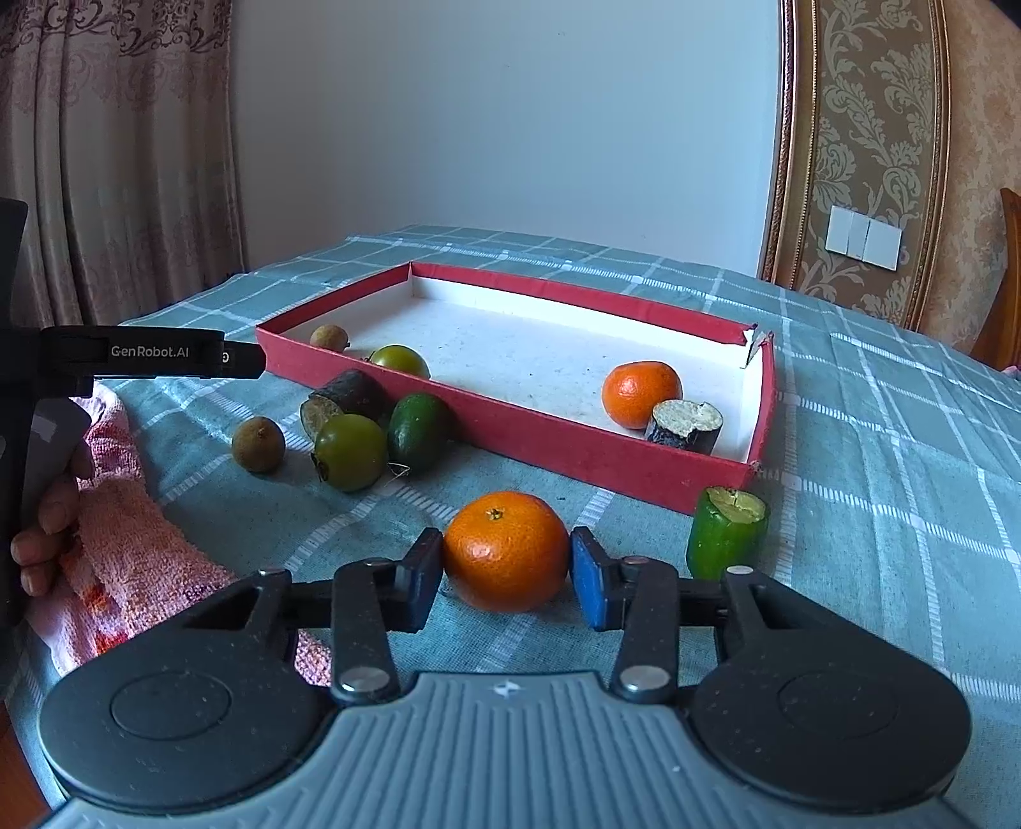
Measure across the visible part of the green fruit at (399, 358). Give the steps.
Real span ≈ 3.3 cm
Endpoints: (374, 351), (427, 366)
Apparent span = √((427 - 374)² + (366 - 351)²) = 55 px
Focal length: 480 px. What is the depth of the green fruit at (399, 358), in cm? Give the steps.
Distance from the camera = focal length · real span / apparent span = 480 · 3.3 / 55 = 28.8 cm
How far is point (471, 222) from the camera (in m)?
0.951
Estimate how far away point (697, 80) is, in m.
0.667
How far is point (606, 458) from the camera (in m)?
0.211
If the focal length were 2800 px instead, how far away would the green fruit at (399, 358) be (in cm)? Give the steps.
Distance from the camera = focal length · real span / apparent span = 2800 · 3.3 / 55 = 168.0 cm
